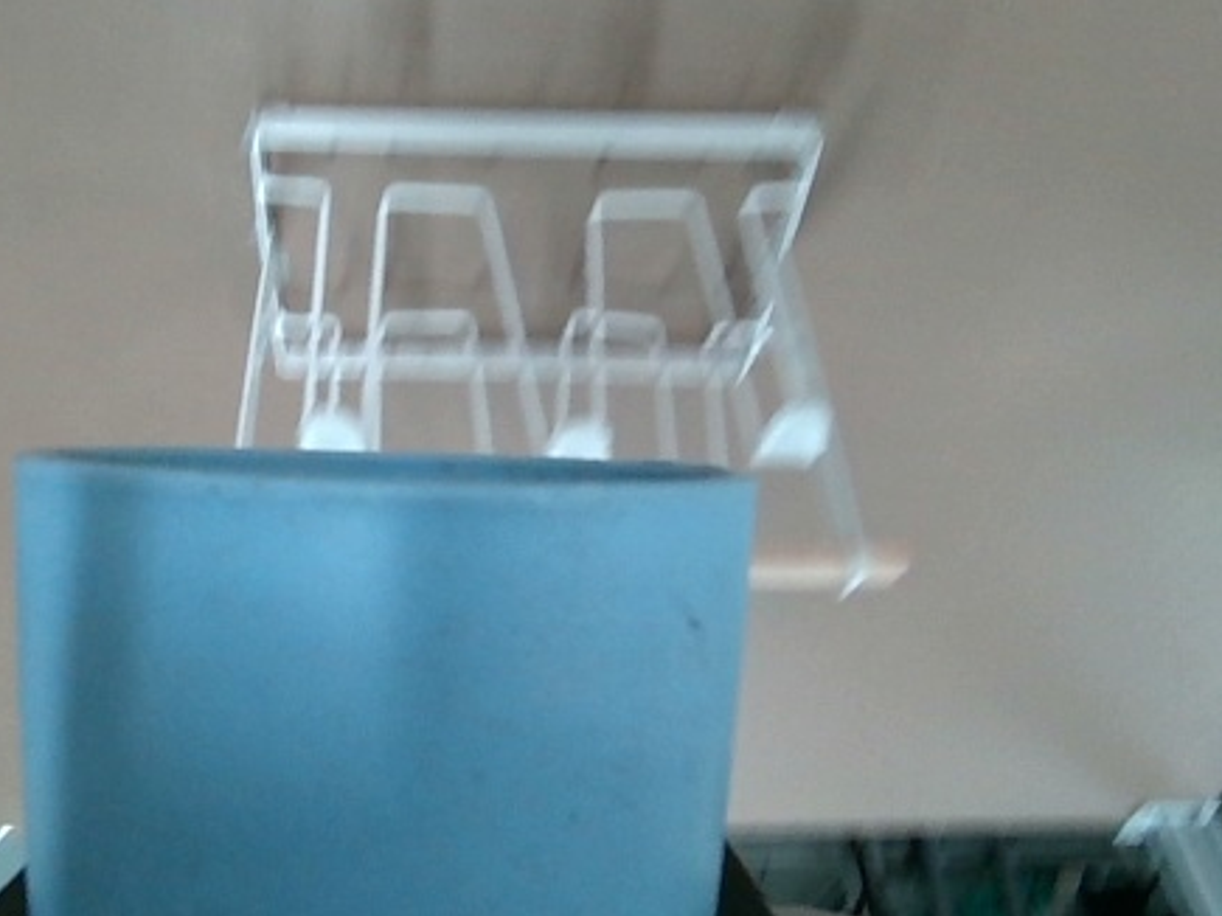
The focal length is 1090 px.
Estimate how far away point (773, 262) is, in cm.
49.4
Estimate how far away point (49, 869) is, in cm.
10.3
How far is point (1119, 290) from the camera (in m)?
0.513
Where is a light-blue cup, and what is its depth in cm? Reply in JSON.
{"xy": [380, 723], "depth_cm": 8.9}
